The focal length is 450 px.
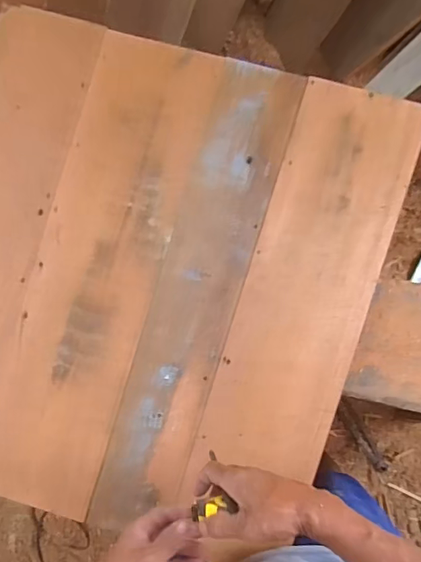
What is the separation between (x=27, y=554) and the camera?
3.762 ft

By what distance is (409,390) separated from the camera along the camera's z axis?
2.228 feet

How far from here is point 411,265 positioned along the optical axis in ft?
3.85

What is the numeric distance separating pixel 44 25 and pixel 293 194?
45.0 centimetres

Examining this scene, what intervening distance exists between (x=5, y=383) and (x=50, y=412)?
0.268 ft

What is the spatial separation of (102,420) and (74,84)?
0.50 metres

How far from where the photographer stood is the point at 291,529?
41.8 cm

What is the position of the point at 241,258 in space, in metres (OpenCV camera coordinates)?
(0.039, -0.024, 0.678)

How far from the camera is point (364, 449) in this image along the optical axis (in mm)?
1231

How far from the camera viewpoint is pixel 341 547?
40.2 centimetres

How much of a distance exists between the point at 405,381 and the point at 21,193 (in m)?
0.63

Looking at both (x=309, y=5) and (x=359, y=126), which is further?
(x=309, y=5)

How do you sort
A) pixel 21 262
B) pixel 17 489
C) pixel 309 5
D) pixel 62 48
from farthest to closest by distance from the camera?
pixel 309 5, pixel 62 48, pixel 21 262, pixel 17 489

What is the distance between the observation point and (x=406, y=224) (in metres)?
1.17

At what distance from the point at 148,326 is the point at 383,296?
0.34m

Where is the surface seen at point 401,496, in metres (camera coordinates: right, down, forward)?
(0.515, 0.595, 1.219)

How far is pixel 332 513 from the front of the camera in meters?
0.42

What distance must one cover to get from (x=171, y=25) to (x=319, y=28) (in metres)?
0.29

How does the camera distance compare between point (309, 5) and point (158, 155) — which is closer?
point (158, 155)

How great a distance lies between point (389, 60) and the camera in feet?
3.37

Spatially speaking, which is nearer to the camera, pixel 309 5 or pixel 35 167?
pixel 35 167

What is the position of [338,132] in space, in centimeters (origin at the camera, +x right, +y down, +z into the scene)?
(17.1, -19.4, 71.0)

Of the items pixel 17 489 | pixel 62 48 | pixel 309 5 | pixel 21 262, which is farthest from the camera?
pixel 309 5
